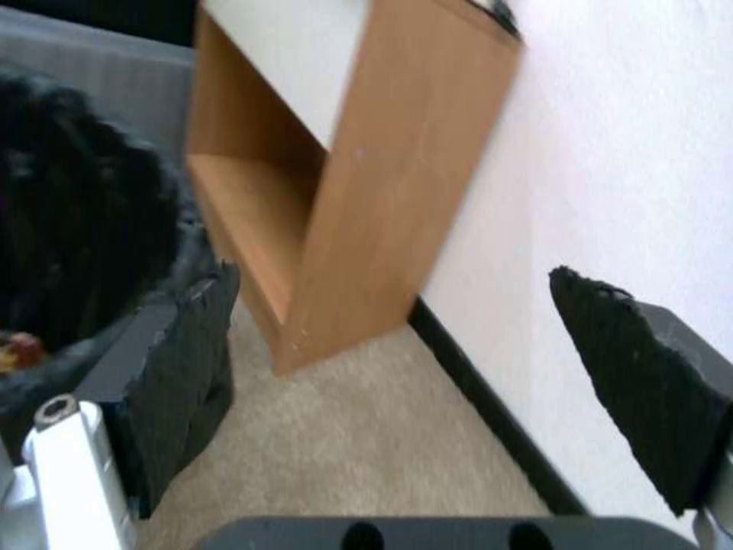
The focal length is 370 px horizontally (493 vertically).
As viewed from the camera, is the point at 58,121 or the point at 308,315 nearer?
the point at 58,121

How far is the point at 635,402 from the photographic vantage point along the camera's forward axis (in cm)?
9.0

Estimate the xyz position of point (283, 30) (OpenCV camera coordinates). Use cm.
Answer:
(-10.1, -22.4, 44.8)

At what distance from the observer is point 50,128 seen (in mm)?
305

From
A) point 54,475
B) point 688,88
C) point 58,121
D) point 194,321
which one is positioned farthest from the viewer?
point 688,88

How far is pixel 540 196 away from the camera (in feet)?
1.76

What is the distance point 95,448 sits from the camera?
6.6cm

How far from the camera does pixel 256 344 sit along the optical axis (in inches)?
21.67

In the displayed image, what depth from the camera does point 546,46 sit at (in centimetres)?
50.3

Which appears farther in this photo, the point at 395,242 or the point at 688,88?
the point at 395,242

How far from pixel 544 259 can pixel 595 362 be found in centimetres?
48.5

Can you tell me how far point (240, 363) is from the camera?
51.7 centimetres

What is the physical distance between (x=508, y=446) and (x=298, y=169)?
598mm

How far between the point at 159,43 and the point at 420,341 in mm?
636

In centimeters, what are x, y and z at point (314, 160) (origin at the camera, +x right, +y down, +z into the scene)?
(-12.7, -21.1, 89.7)

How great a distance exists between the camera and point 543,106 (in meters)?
0.52

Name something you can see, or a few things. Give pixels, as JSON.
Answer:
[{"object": "bin", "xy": [69, 215]}]

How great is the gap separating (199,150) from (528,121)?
1.916 feet
